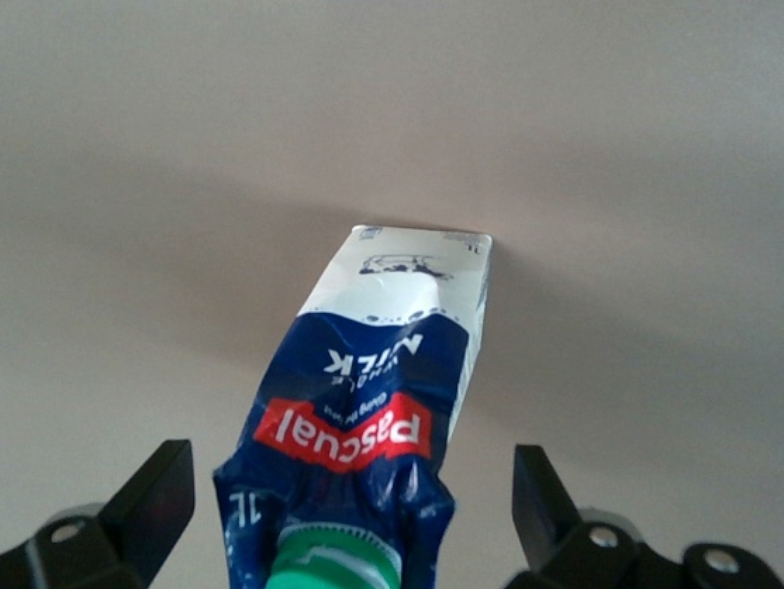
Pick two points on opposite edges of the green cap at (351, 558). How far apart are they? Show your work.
Physical size ≈ 2.8 cm
Edge pixels: (276, 558), (399, 558)
Apparent size = 399 - 276 = 123 px
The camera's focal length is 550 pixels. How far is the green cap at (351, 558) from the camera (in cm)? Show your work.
Depth = focal length · physical size / apparent size = 550 · 2.8 / 123 = 12.5 cm
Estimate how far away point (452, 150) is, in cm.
27.1
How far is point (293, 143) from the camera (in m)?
0.283
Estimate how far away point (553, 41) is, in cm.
24.5
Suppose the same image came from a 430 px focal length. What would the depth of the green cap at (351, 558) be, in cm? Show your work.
Depth = focal length · physical size / apparent size = 430 · 2.8 / 123 = 9.8 cm
